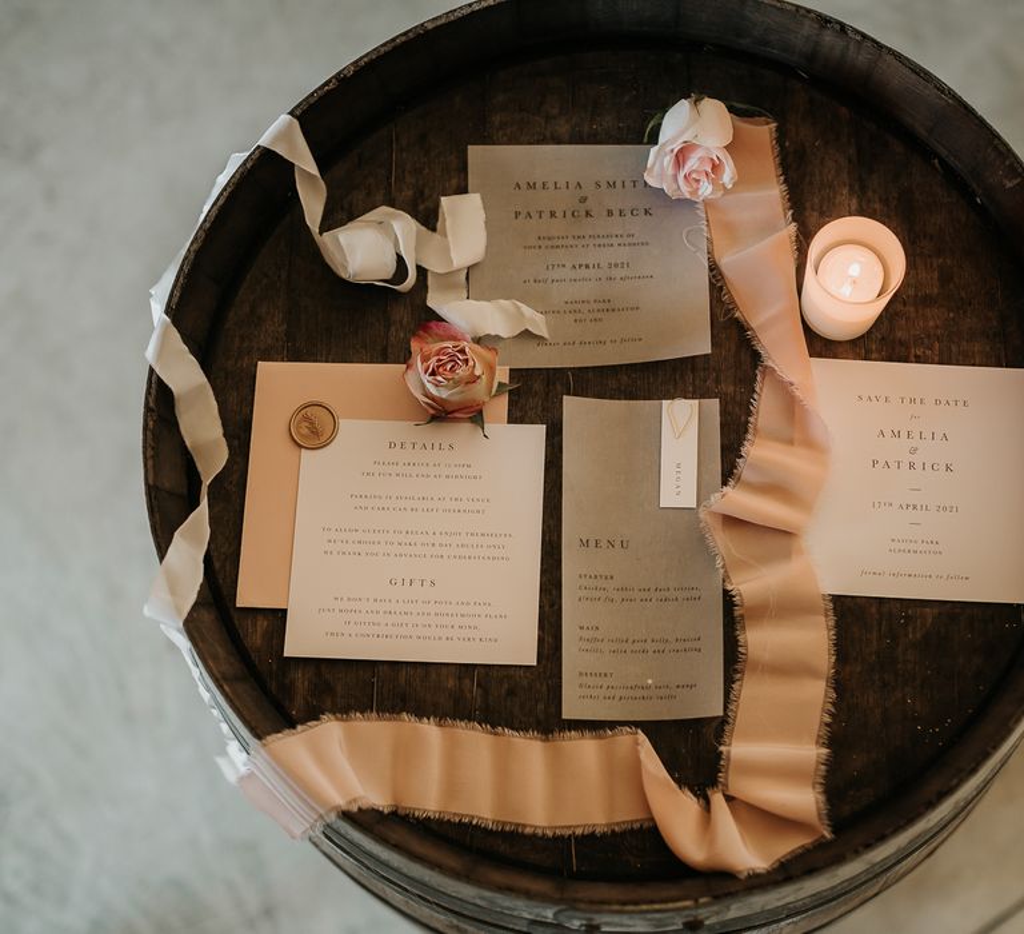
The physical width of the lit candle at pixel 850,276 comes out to 2.2 inches.
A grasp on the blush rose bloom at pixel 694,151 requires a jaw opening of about 1.9 inches.
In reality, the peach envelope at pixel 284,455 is 6.0 inches wide.
